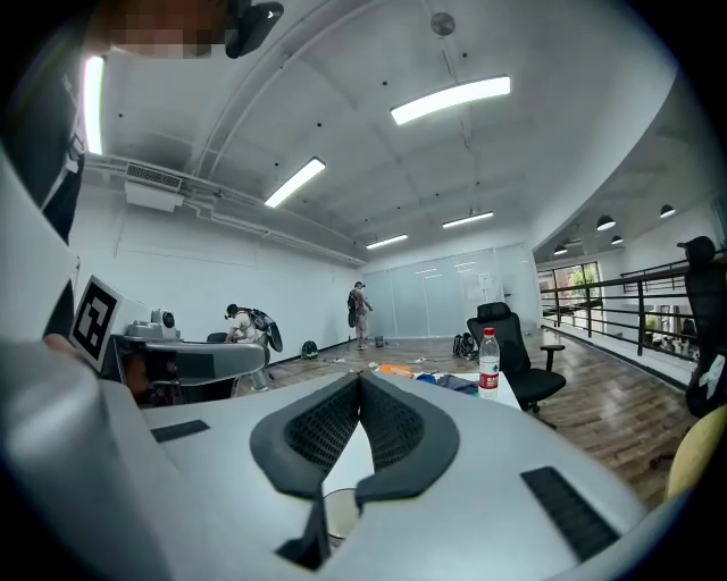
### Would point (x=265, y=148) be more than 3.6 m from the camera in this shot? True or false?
false

